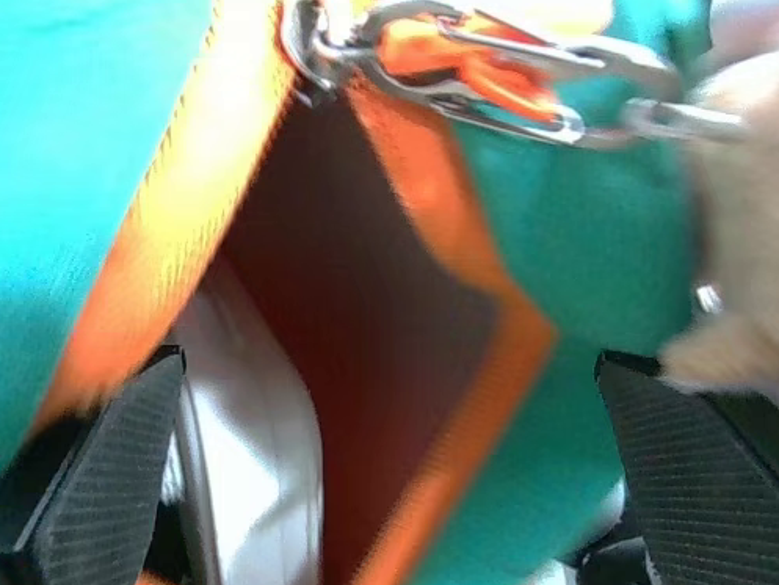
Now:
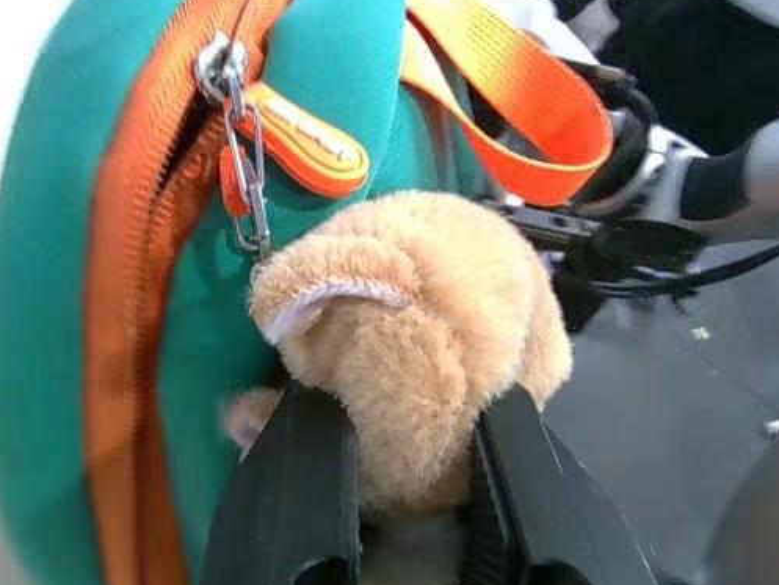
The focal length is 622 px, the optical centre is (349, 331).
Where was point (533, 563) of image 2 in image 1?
on the gripper
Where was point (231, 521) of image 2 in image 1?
on the gripper
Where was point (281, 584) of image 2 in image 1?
on the gripper
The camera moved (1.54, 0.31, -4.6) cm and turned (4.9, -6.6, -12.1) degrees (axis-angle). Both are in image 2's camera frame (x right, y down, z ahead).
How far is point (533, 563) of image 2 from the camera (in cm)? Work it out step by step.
Match in image 1: it moves with the camera, so can't triangulate
Depth by eye ≈ 6.2 cm
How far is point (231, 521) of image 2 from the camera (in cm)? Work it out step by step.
Match in image 1: it moves with the camera, so can't triangulate
Depth by eye ≈ 6.5 cm
